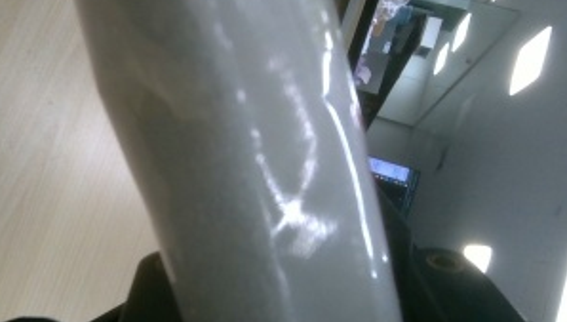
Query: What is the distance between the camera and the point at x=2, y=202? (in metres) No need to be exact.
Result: approximately 0.23 m
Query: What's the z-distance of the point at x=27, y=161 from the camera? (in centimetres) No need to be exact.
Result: approximately 24 cm
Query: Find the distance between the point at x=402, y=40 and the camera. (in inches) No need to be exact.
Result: approximately 125 in
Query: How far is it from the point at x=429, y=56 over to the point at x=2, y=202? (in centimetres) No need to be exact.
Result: approximately 336 cm
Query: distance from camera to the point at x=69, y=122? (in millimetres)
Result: approximately 275 mm
